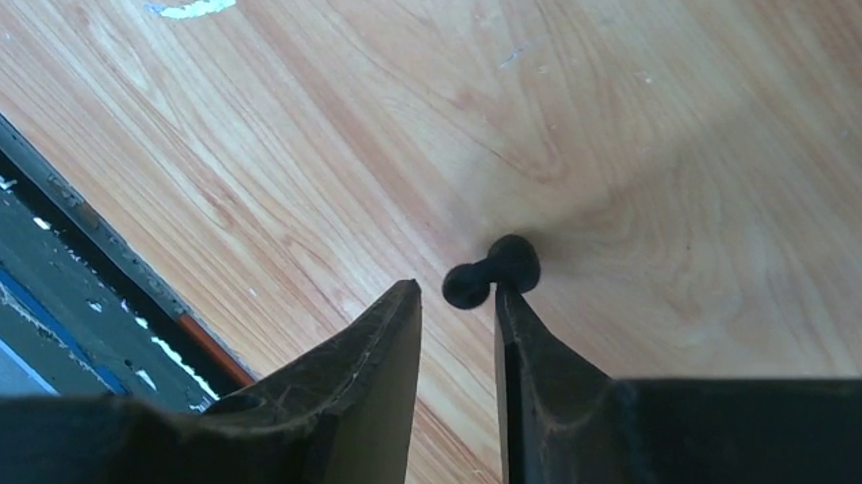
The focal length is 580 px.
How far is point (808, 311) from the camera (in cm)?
13.6
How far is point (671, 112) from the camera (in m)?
0.126
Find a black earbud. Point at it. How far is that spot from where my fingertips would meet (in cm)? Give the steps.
Where the fingertips would meet: pixel (455, 297), depth ≈ 14.9 cm
Black earbud: pixel (510, 267), depth ≈ 15.3 cm
Forward = object depth − fingertip depth = 15.3 − 14.9 = 0.4 cm
Right of the fingertips ≈ 1.4 cm
Down from the fingertips ≈ -0.7 cm
Distance = √(forward² + right² + down²) = √(0.4² + 1.4² + (-0.7)²) = 1.6 cm
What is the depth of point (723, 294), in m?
0.143
